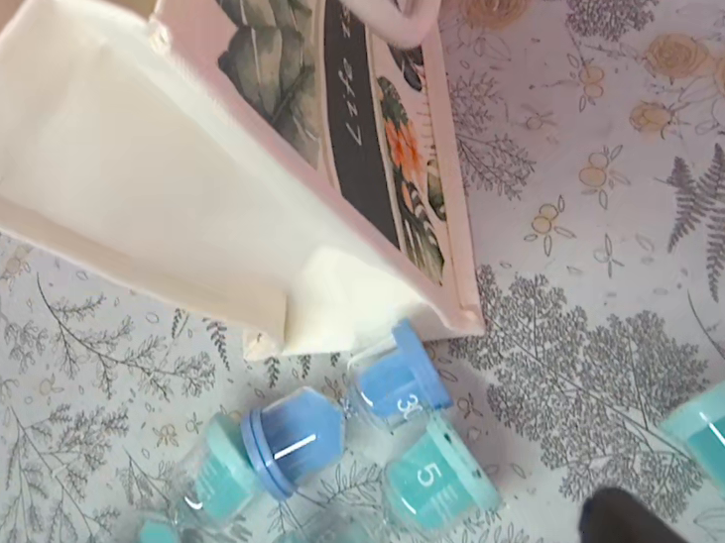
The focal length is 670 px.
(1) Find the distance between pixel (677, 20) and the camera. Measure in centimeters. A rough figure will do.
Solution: Approximately 41 cm.
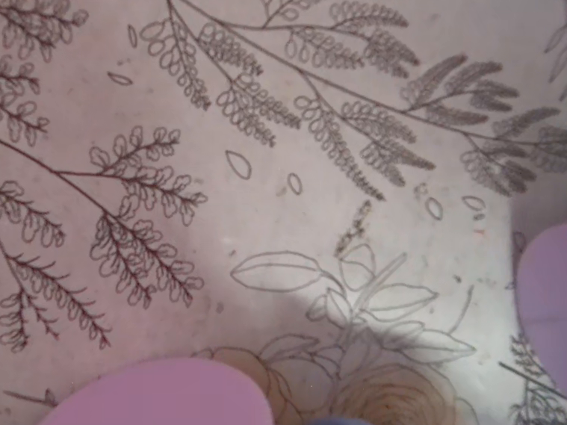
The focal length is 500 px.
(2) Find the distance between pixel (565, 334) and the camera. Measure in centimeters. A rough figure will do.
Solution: Approximately 12 cm.
